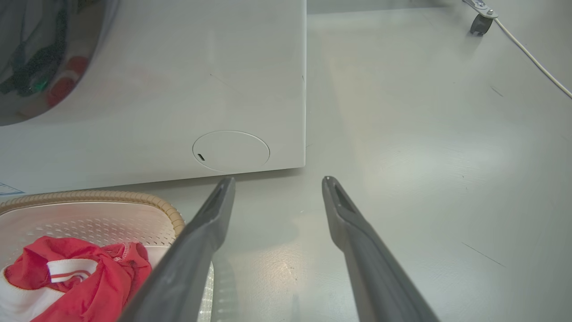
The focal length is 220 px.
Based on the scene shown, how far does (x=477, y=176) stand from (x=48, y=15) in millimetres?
592

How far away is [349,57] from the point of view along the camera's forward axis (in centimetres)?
62.6

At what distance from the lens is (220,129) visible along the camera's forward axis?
0.31 meters

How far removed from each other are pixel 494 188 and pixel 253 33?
0.46 m

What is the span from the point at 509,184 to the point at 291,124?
408mm

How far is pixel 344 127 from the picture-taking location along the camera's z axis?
1.607ft

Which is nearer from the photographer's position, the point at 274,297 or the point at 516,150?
the point at 274,297

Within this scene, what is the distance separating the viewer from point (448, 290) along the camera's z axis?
11.88 inches

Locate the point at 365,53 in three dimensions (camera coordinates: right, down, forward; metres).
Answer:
(0.231, -0.364, 0.631)

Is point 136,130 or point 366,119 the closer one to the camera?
point 136,130

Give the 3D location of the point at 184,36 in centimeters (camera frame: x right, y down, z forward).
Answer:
(-9.6, -13.4, 20.3)

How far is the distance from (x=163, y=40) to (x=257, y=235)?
0.29m

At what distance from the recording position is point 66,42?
0.17m

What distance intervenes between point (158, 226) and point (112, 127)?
0.15 m

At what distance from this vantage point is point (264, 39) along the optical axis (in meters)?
0.21

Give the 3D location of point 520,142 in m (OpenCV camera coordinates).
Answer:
(0.473, -0.072, 0.423)

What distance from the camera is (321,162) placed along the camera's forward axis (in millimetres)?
445

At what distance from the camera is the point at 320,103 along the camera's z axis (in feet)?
1.75

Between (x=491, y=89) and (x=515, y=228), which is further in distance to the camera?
(x=491, y=89)

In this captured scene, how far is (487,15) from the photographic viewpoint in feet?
1.93

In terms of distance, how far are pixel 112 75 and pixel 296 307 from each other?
1.195 ft
